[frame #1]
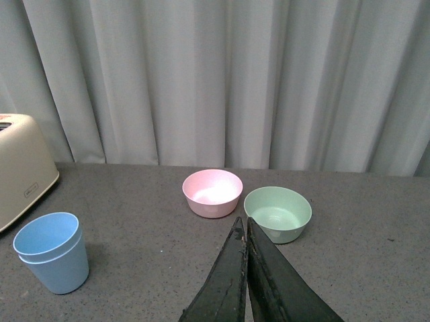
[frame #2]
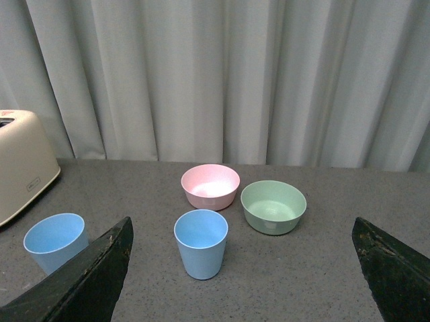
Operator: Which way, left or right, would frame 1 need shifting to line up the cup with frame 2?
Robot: right
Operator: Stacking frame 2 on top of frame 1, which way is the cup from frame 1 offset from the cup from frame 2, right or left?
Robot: left
